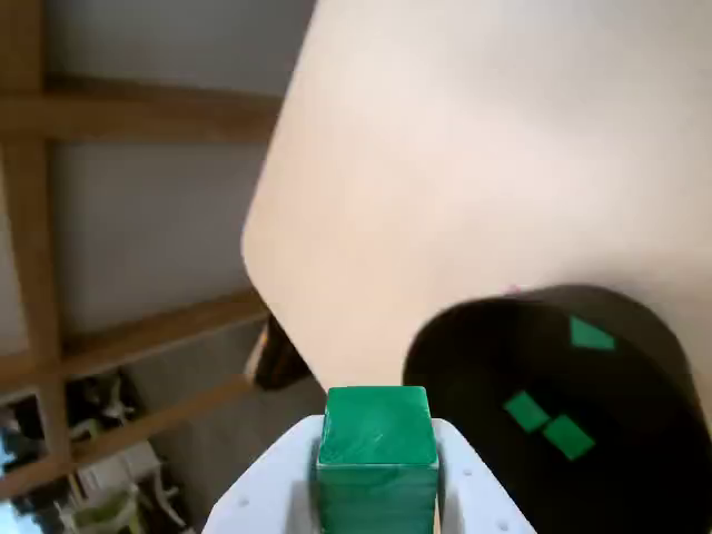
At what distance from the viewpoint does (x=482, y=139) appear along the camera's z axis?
0.251 m

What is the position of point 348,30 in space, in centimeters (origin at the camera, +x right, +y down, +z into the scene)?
(2.0, -21.7, 32.2)

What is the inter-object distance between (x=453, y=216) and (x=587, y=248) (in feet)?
0.279

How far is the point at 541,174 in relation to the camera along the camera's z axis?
0.230m

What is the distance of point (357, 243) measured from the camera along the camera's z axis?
34.9cm

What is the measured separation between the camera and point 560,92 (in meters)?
0.215

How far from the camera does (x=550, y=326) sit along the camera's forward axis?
0.244 m

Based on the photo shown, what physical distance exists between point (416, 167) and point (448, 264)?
0.252 feet

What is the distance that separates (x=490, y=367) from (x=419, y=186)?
141 millimetres

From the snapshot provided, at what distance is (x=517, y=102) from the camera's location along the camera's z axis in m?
0.232

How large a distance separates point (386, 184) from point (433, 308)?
0.354 feet

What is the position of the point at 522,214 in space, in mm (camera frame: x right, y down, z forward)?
(123, -49, 241)

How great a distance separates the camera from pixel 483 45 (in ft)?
0.788

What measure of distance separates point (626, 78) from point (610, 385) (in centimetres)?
16.7

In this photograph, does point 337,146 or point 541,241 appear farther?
point 337,146

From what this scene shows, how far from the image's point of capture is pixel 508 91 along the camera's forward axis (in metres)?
0.234

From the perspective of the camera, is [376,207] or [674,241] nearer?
[674,241]

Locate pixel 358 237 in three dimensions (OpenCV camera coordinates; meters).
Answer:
(0.031, -0.049, 0.347)

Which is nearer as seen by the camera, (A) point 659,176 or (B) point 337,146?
(A) point 659,176

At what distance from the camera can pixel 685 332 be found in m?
0.195

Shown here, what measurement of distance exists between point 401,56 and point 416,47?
0.55 inches
